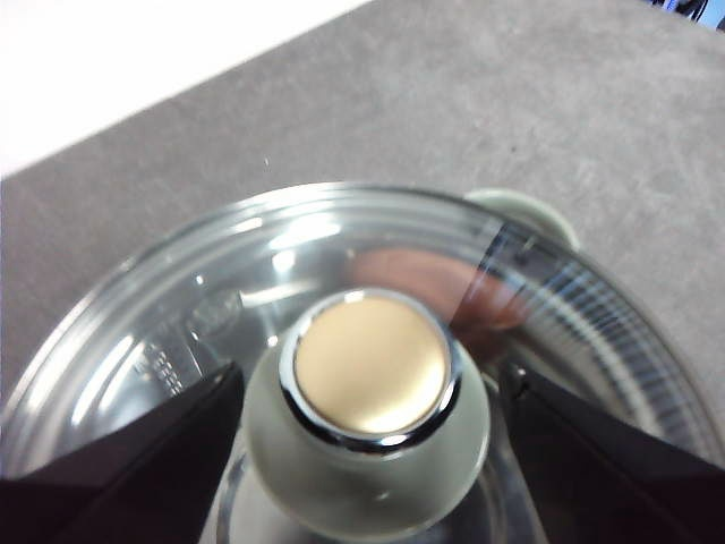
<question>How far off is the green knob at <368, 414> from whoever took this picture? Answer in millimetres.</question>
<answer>It's about 126 mm away.</answer>
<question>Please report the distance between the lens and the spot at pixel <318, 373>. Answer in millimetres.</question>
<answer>Maybe 132 mm.</answer>
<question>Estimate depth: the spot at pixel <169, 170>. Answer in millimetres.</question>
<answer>The spot at pixel <169, 170> sits about 445 mm away.</answer>
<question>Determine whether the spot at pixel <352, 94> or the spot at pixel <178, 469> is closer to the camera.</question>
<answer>I'd say the spot at pixel <178, 469>.</answer>
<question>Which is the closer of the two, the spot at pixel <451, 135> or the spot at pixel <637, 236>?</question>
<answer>The spot at pixel <637, 236> is closer.</answer>
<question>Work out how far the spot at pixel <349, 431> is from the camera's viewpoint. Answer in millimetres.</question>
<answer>The depth is 123 mm.</answer>
